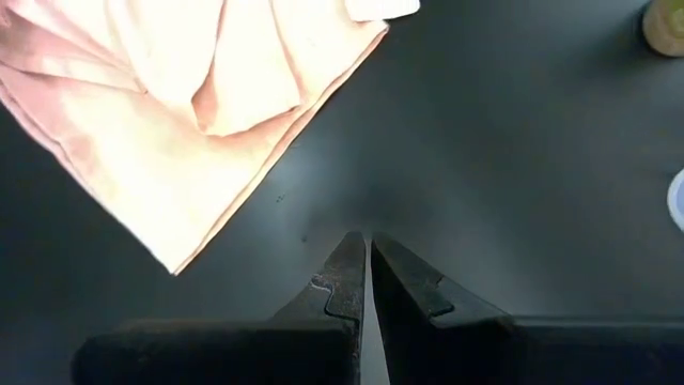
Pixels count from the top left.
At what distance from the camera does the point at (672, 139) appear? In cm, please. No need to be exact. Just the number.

23

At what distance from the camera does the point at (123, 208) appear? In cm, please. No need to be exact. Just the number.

25

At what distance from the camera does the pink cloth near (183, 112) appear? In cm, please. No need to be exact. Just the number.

21

